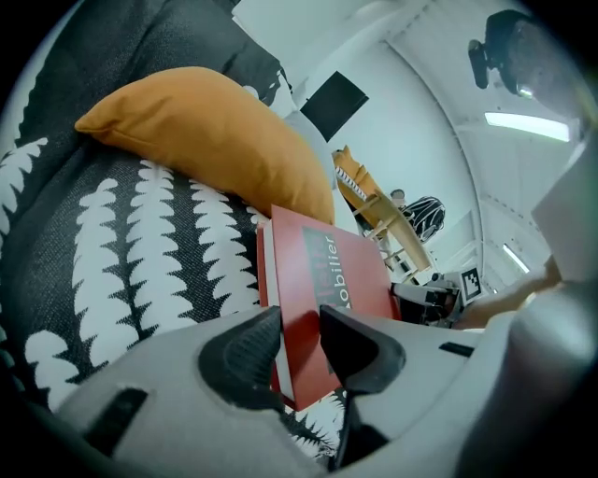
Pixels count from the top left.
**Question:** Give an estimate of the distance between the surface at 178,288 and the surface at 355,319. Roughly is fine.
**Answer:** Around 135 millimetres

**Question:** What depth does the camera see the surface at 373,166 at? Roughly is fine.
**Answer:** Around 2123 millimetres

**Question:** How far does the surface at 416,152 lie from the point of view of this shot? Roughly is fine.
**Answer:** Around 1833 millimetres

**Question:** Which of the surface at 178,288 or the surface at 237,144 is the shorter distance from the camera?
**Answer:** The surface at 178,288

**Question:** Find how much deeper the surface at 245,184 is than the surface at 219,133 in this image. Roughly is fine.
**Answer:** Around 46 millimetres

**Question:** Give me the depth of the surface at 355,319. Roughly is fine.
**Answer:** Around 82 millimetres

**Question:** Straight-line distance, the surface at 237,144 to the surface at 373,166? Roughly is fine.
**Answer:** Around 2671 millimetres

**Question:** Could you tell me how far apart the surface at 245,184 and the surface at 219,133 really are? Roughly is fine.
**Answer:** Around 60 millimetres

